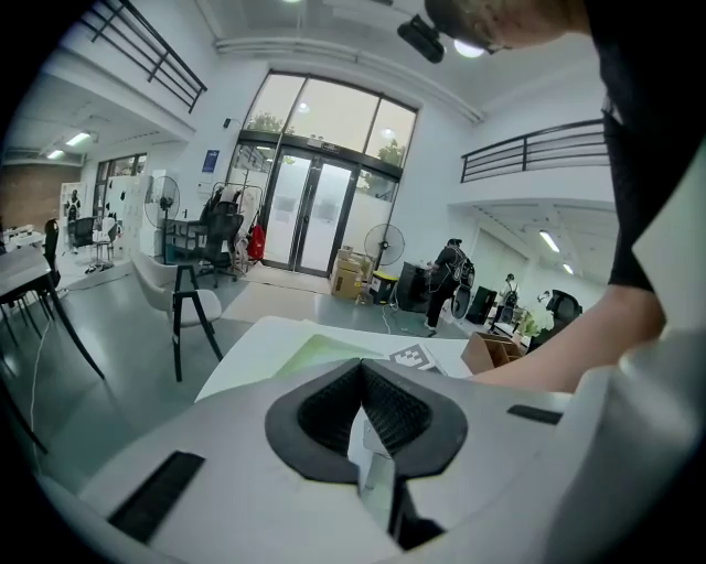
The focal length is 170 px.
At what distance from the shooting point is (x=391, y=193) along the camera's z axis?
3.34 meters

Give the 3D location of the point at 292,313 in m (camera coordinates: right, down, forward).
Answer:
(-0.789, 0.413, 1.936)

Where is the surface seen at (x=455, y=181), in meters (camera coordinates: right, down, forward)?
(2.277, -2.309, 3.223)

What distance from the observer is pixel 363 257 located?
11.025ft

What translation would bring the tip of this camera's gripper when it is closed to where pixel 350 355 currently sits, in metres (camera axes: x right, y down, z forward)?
(-0.026, 0.138, 0.289)

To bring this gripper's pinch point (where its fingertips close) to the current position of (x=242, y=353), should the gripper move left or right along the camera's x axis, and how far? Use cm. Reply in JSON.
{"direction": "left", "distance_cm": 27.1}

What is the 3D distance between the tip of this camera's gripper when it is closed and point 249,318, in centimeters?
188.6

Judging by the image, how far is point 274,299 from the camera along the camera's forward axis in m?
2.11

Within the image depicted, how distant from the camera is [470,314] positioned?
410.0 centimetres

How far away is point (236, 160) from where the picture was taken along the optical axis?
2.48 metres

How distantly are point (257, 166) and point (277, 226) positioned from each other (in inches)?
51.37

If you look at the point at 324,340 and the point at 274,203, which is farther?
the point at 274,203

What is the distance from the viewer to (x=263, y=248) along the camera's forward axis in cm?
281.9

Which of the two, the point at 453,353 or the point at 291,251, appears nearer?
the point at 453,353

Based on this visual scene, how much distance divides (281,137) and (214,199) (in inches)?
69.33

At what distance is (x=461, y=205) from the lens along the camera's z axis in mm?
3150

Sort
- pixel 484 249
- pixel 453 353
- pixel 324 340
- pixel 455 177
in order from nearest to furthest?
pixel 324 340 < pixel 453 353 < pixel 455 177 < pixel 484 249

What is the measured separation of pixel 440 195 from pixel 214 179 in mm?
4641

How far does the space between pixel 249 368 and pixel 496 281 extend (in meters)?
6.16

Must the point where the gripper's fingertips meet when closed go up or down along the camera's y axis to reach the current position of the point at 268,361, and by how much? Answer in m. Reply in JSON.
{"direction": "down", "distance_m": 0.126}

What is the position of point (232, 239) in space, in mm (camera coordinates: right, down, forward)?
(-1715, -552, 1933)

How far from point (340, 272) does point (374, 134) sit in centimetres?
308.1

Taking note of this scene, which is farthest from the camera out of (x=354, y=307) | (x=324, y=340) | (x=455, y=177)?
(x=455, y=177)

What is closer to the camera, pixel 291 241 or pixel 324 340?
pixel 324 340

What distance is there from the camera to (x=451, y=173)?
316.0 cm

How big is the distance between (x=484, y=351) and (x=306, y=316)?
186.2cm

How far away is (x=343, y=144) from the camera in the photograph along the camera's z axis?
112.34 inches
